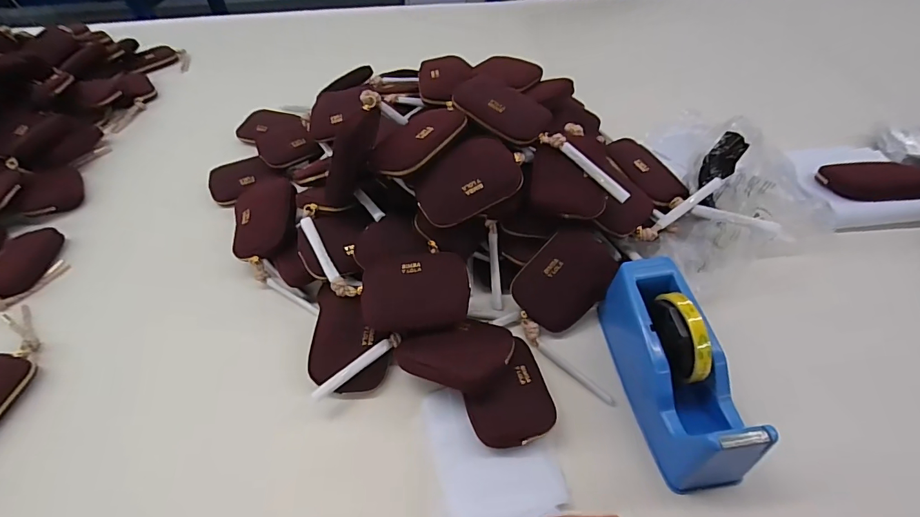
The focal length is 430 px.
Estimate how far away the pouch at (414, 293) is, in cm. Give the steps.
Edges: (361, 293), (470, 293)
Real size ≈ 11.7 cm
Size in pixels = 470 - 361 = 109 px
Depth = focal length · real size / size in pixels = 430 · 11.7 / 109 = 46.2 cm
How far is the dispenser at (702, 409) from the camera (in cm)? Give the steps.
Edges: (614, 276), (737, 481)
Real size ≈ 23.1 cm
Size in pixels = √((737 - 614)² + (481 - 276)²) = 239 px
Depth = focal length · real size / size in pixels = 430 · 23.1 / 239 = 41.6 cm
